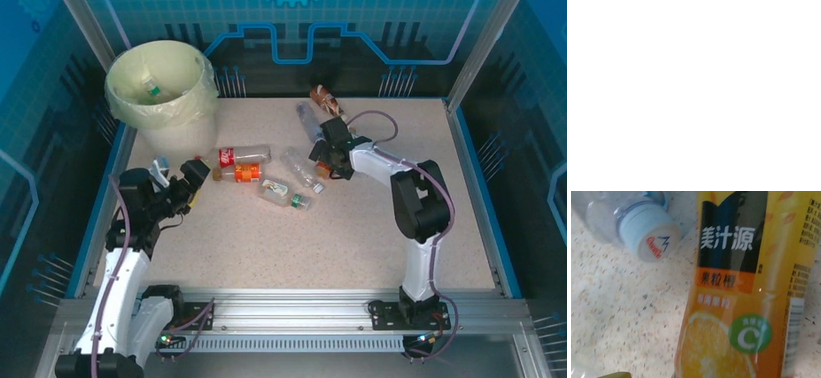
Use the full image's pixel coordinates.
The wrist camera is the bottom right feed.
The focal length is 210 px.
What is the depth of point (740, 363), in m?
0.08
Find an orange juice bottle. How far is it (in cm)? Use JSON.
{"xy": [741, 309], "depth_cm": 7.9}
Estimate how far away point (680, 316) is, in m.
0.15
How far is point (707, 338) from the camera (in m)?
0.08
